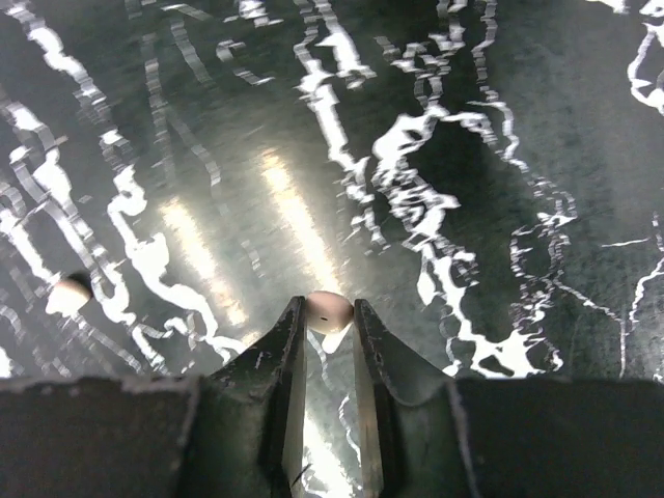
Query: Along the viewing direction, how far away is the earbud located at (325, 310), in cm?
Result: 14.3
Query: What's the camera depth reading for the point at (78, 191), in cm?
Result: 20.3
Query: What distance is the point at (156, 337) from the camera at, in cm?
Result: 23.7
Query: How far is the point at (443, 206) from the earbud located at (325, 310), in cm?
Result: 6.8
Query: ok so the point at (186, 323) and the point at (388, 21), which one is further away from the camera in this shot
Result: point at (186, 323)
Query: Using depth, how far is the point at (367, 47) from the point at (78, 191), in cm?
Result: 15.8
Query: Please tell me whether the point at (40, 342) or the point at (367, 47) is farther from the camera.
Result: point at (40, 342)
